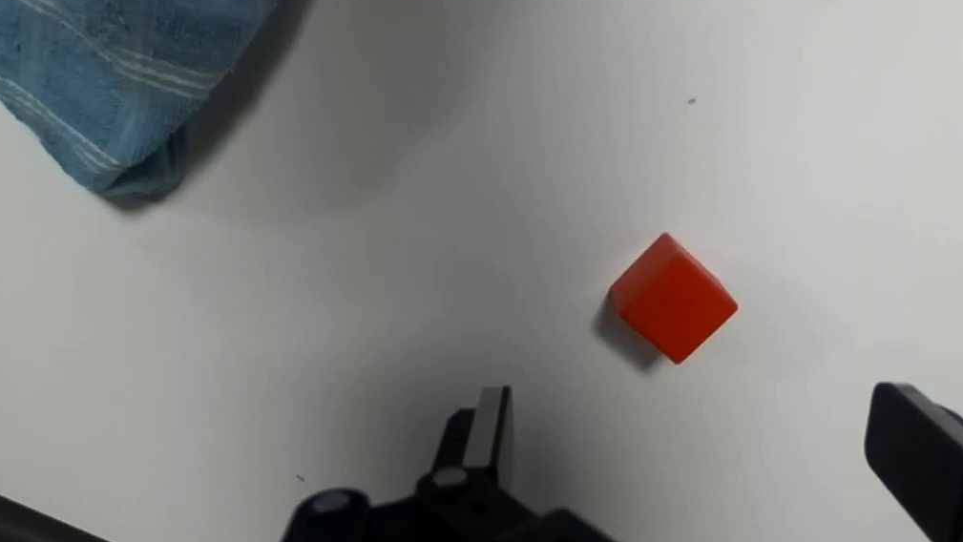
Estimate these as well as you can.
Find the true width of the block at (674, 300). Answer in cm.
6.3 cm
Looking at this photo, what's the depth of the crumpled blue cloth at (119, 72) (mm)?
313 mm
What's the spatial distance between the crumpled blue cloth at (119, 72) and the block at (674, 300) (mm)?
300 mm
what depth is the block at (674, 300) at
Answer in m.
0.366 m
